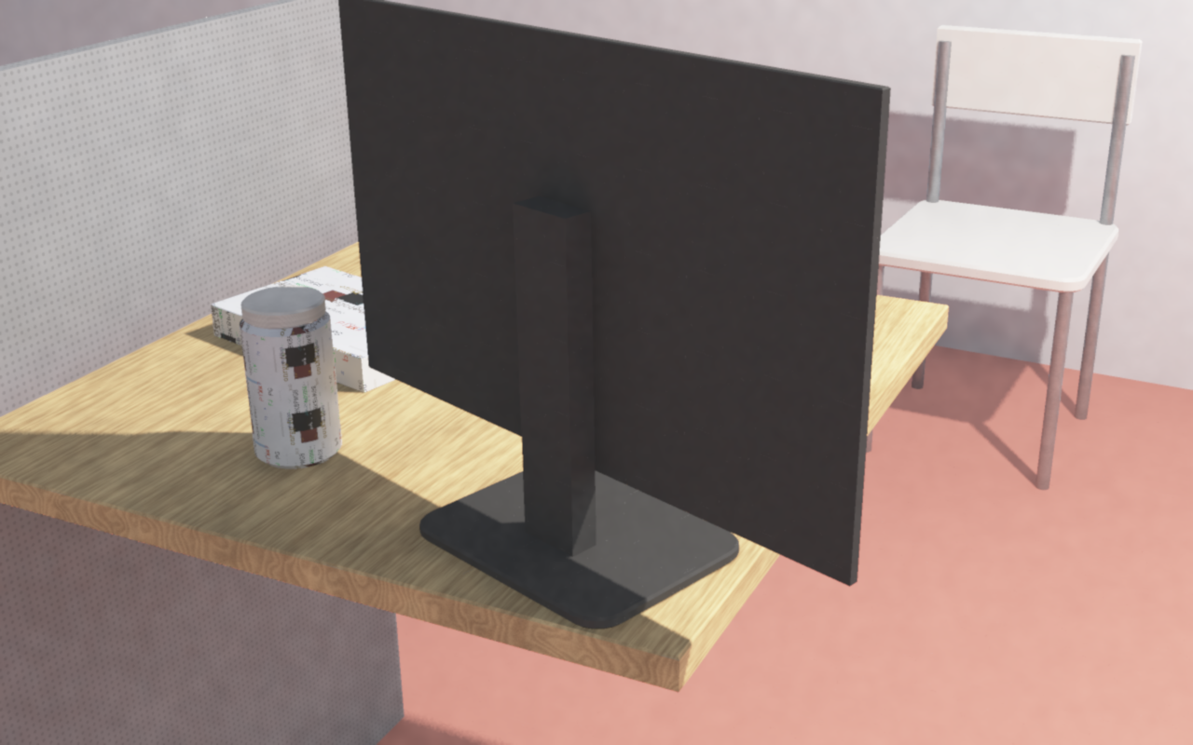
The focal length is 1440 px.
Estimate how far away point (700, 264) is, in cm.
95.2
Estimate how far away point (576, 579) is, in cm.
107.2
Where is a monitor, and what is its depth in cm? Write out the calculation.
Pixel: (622, 293)
Opposite edges: (575, 623), (615, 40)
Size in the image = √((615 - 575)² + (623 - 40)²) = 584 px
Physical size ≈ 40.8 cm
Depth = focal length · physical size / size in the image = 1440 · 40.8 / 584 = 100.6 cm
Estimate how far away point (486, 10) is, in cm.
396.4
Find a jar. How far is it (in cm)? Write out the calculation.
Pixel: (290, 376)
Opposite edges: (281, 286), (298, 467)
Size in the image = √((298 - 281)² + (467 - 286)²) = 182 px
Physical size ≈ 15.9 cm
Depth = focal length · physical size / size in the image = 1440 · 15.9 / 182 = 125.8 cm
